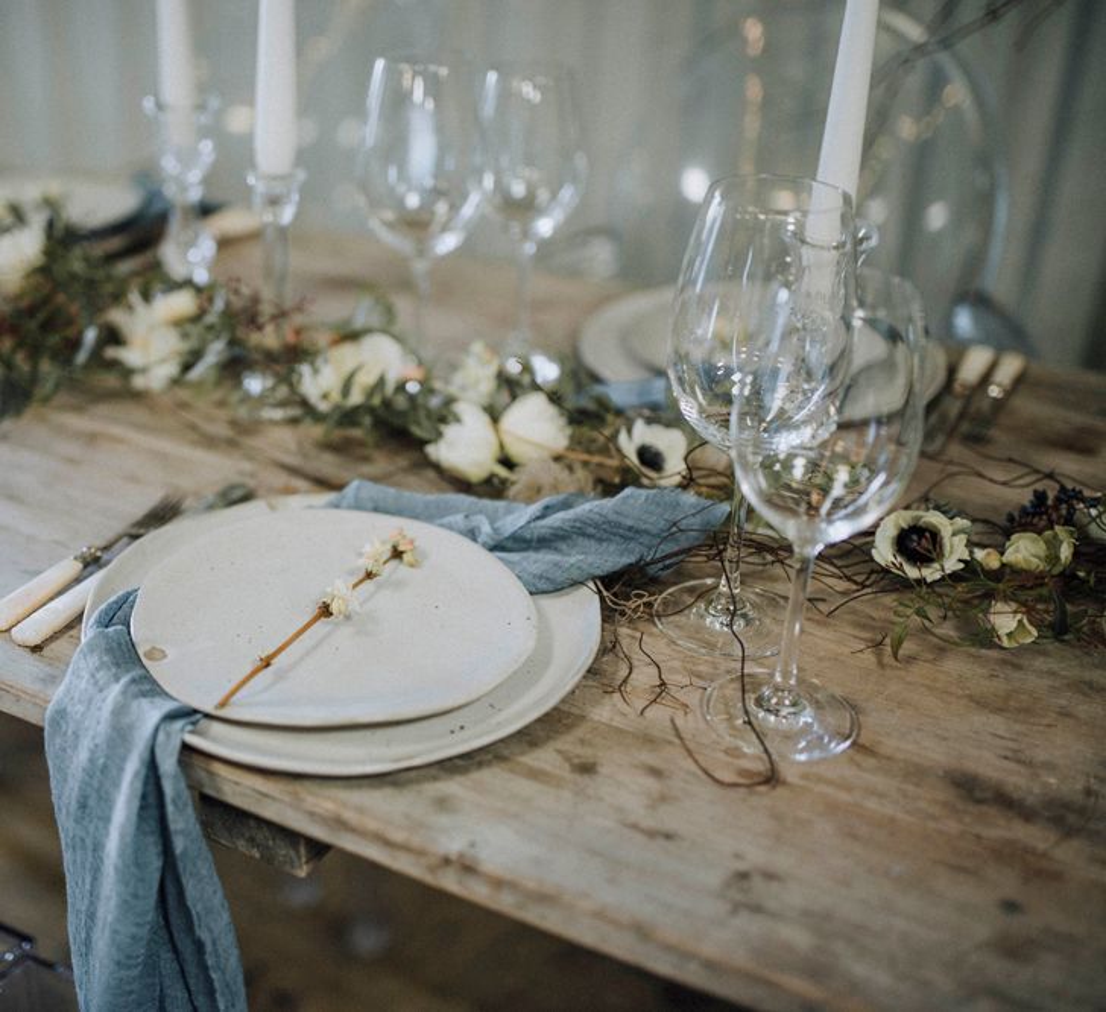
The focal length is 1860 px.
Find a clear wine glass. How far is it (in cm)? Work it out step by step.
Position in the image: (818, 465)
Opposite edges: (777, 752), (831, 256)
Size in the image = √((831 − 777)² + (752 − 256)²) = 499 px
Physical size ≈ 24.5 cm
Depth = focal length × physical size / size in the image = 1860 × 24.5 / 499 = 91.3 cm
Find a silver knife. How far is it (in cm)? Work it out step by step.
Position in the image: (82, 590)
Opposite edges: (15, 641), (246, 487)
Size in the image = √((246 − 15)² + (641 − 487)²) = 278 px
Physical size ≈ 14.8 cm
Depth = focal length × physical size / size in the image = 1860 × 14.8 / 278 = 99.0 cm
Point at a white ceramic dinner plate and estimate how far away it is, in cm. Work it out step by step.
Position in the image: (380, 742)
Opposite edges: (84, 628), (553, 705)
Size in the image = √((553 − 84)² + (705 − 628)²) = 475 px
Physical size ≈ 23.2 cm
Depth = focal length × physical size / size in the image = 1860 × 23.2 / 475 = 90.8 cm
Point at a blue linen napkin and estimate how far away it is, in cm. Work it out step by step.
Position in the image: (142, 733)
Opposite edges: (69, 897), (679, 491)
Size in the image = √((679 − 69)² + (897 − 491)²) = 733 px
Physical size ≈ 35.9 cm
Depth = focal length × physical size / size in the image = 1860 × 35.9 / 733 = 91.1 cm
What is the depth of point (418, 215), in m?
1.302
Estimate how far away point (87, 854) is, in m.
0.916
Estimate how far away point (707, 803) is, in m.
0.876
